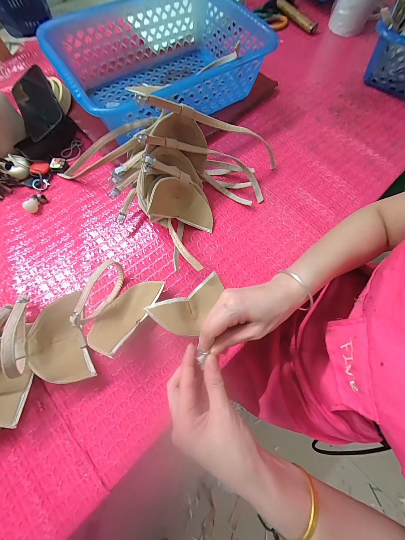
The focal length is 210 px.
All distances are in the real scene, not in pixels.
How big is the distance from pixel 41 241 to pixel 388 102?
78.0cm

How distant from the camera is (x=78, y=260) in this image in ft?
1.11

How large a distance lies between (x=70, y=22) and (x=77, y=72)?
0.07m

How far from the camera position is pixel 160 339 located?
0.980 feet

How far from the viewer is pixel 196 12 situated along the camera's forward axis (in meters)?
0.45

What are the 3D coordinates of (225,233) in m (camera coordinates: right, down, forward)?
(0.040, -0.063, 0.358)

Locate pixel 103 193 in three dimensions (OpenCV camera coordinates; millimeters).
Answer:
(-184, -142, 385)

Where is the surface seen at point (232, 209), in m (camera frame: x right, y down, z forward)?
(0.054, -0.108, 0.374)

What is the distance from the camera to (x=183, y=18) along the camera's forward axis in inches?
17.85

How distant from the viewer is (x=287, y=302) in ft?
0.72

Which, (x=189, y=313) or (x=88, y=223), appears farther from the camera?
(x=88, y=223)

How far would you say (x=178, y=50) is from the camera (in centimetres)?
48.2

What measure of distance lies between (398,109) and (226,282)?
0.56 meters

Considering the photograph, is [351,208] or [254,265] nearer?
[254,265]

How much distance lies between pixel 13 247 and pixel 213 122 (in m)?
0.38

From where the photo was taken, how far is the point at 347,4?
1.622ft

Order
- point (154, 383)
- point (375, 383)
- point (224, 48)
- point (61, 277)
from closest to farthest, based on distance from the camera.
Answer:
point (375, 383), point (154, 383), point (61, 277), point (224, 48)

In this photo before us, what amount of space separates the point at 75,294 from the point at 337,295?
1.347ft

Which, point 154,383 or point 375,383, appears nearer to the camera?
point 375,383

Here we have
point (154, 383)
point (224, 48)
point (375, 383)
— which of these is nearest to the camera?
point (375, 383)

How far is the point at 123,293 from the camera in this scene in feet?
1.03

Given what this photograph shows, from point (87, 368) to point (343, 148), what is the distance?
0.59m

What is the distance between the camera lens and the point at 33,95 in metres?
0.48
